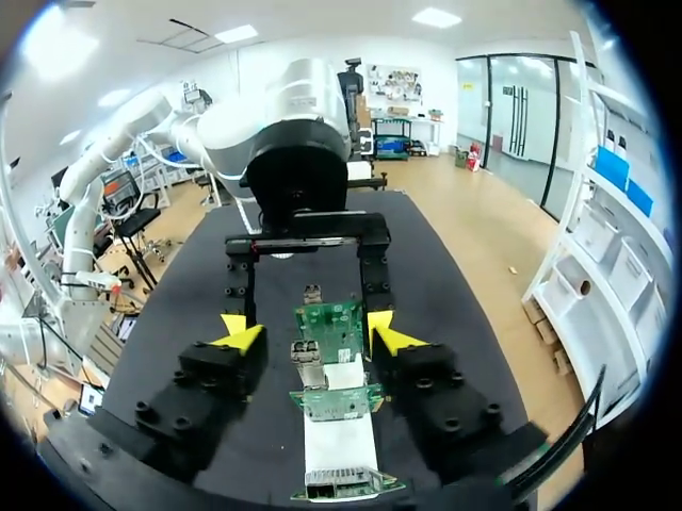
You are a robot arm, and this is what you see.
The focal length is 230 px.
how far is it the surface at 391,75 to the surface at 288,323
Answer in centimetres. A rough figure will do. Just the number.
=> 429
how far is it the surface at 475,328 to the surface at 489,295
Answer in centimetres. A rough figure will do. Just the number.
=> 121
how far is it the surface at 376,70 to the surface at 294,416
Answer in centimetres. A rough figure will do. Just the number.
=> 435
